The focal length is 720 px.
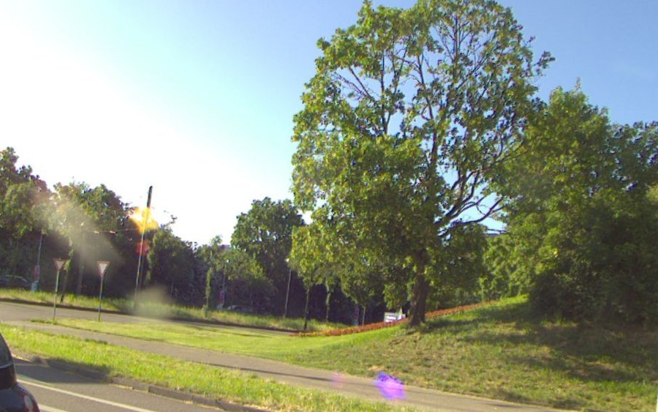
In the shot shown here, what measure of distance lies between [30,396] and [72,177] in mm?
43715

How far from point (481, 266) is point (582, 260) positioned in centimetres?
328

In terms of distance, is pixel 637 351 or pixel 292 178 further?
pixel 292 178

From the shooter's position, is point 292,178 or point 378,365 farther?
point 292,178

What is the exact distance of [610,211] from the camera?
21266 mm

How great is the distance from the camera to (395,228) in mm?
22536

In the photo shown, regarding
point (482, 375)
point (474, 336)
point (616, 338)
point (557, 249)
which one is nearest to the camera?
point (482, 375)

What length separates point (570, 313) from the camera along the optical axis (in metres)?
22.5

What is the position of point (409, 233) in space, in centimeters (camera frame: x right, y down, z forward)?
(244, 86, 2313)

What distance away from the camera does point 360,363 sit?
21.7 metres

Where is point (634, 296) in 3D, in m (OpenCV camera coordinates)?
(8.27, 2.46, 20.88)

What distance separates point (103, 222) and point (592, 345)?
32.6 metres

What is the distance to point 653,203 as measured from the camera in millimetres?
24882

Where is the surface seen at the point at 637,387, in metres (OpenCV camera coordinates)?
(6.94, 4.00, 17.01)

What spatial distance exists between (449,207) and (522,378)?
533 cm

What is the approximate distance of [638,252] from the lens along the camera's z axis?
2079 centimetres

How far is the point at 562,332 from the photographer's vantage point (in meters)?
21.2

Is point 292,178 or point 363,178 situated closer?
point 363,178

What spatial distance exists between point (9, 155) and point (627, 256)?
229 ft

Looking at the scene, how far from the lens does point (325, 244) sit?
23729 mm

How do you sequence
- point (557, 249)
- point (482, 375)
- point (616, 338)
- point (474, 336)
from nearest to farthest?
1. point (482, 375)
2. point (616, 338)
3. point (474, 336)
4. point (557, 249)

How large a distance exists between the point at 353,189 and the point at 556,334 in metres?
7.05

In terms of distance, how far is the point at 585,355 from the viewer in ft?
63.9
